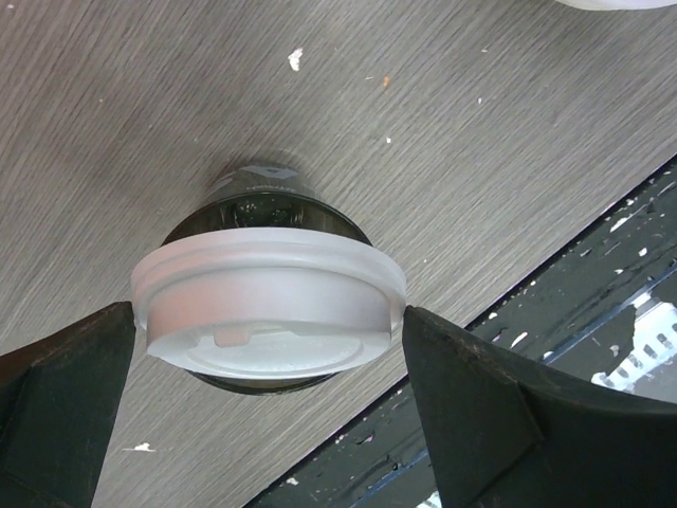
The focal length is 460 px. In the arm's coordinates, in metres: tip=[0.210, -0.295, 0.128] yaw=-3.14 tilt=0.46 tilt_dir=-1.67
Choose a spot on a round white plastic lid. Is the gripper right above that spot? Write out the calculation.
Round white plastic lid: pixel (270, 302)
Going straight down, the gripper lands at: (267, 311)
Gap right in the image ≈ 0.000 m
Gap up in the image ≈ 0.019 m
Image right, in the arm's axes = (cos(yaw), sin(yaw)) = (cos(-3.14), sin(-3.14)) = (-1.000, -0.002)
Image up, in the arm's axes = (-sin(yaw), cos(yaw)) = (0.002, -1.000)
Move = gap right × image right + gap up × image up = 0.000 × (-1.000, -0.002) + 0.019 × (0.002, -1.000) = (0.000, -0.019) m
New position = tip + move = (0.210, -0.295) + (0.000, -0.019) = (0.210, -0.314) m
Distance to move = √(0.000² + (-0.019)²) = 0.019 m
Lined up (within 0.02 m)? 0.019 < 0.02, so yes
